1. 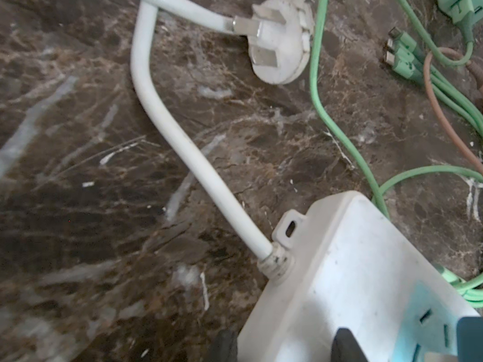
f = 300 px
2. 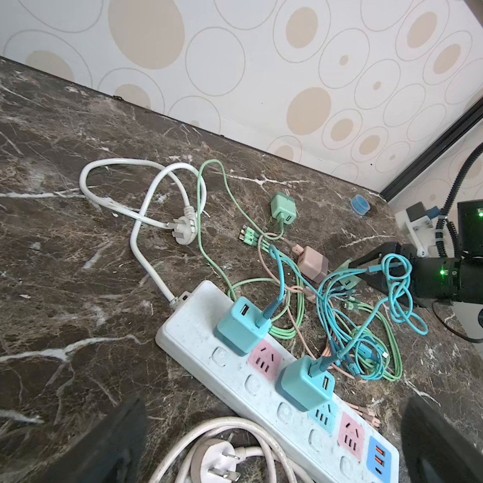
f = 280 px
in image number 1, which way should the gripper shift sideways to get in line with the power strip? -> Right.
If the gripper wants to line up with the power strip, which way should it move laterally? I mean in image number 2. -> Right.
